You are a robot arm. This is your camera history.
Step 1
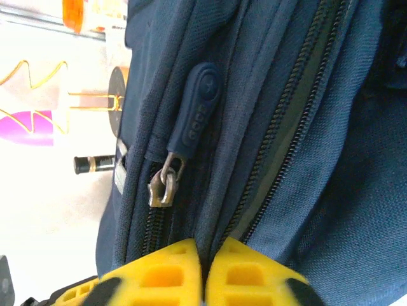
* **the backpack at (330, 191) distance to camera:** 104 mm
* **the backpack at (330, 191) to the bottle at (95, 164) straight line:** 539 mm
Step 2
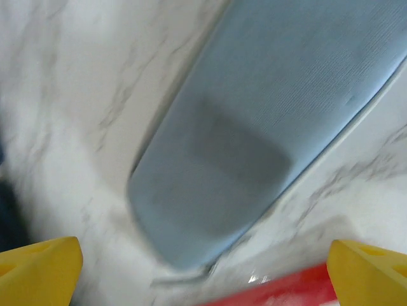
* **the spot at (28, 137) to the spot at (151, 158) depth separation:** 142 mm
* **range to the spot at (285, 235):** 142 mm
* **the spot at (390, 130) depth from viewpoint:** 113 mm
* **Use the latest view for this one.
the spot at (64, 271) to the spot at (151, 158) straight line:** 74 mm
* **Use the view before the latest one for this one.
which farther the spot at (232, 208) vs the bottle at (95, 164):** the bottle at (95, 164)
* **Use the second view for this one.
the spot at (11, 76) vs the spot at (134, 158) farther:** the spot at (11, 76)
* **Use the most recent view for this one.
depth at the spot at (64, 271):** 84 mm
